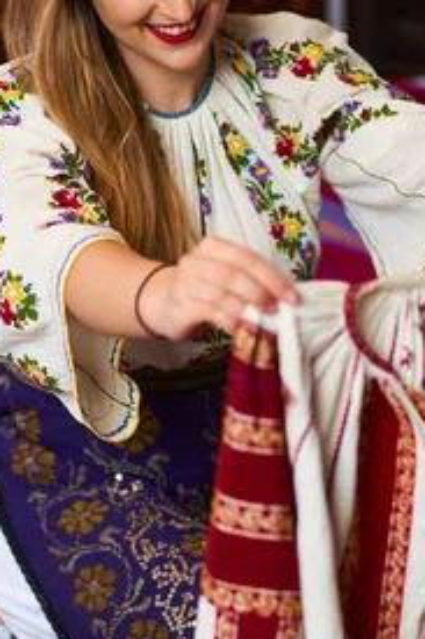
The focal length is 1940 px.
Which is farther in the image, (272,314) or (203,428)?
(203,428)

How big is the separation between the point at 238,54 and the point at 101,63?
0.64ft

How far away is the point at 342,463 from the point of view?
131 cm

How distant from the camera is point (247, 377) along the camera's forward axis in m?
1.26

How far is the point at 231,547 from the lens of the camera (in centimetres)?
129

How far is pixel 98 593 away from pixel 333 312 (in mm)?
670

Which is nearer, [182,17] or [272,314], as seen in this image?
[272,314]

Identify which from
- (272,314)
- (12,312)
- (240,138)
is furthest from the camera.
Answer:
(240,138)

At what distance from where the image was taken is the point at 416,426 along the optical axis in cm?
134

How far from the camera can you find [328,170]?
1.95m

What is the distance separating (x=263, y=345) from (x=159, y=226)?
611 millimetres

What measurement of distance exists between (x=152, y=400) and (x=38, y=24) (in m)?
0.39

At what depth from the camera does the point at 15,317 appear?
5.27 ft

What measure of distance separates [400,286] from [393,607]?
228mm

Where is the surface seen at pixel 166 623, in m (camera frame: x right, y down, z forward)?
(-0.04, 0.29, 1.84)

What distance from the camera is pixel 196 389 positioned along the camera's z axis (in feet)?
6.42

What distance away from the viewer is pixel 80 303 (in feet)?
4.99

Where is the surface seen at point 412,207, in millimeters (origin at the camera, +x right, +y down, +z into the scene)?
(191, -107, 1859)

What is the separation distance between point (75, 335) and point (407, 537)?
0.43 metres

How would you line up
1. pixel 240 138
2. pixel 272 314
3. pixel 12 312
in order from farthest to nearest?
1. pixel 240 138
2. pixel 12 312
3. pixel 272 314

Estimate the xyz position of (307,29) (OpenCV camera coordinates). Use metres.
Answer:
(0.10, -0.30, 2.02)

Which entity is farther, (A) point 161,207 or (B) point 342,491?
(A) point 161,207

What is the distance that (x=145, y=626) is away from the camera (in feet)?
6.06
